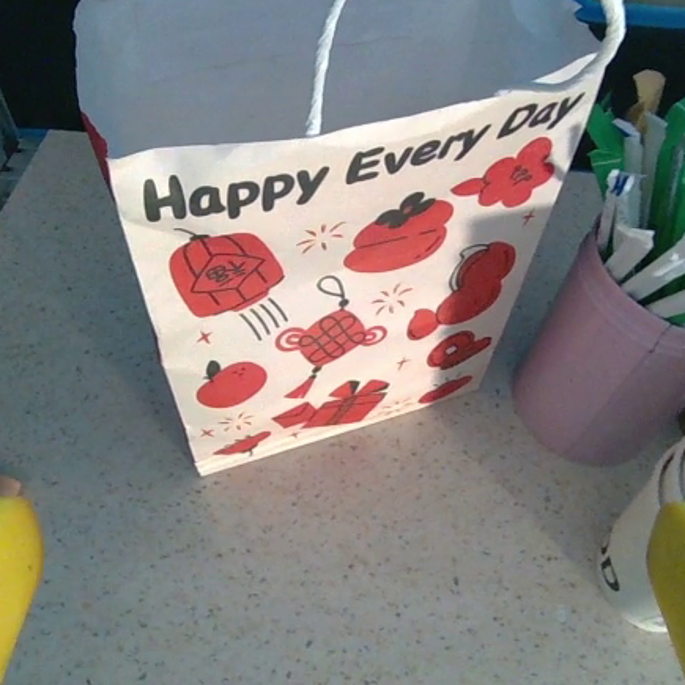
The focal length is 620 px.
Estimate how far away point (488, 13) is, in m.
0.326
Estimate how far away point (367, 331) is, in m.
0.335
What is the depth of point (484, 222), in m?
0.307
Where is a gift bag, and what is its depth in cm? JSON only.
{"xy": [336, 140], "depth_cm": 21.5}
